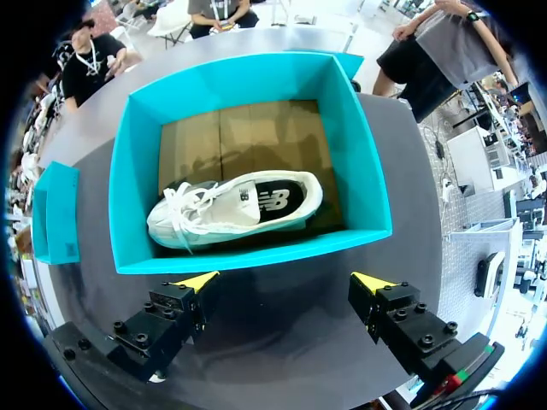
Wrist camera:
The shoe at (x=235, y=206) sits 22.6cm from the camera.
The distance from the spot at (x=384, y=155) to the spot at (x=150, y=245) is 51.2cm.
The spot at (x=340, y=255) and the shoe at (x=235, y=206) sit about 21.7cm from each other.
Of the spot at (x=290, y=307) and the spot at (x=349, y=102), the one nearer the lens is the spot at (x=349, y=102).
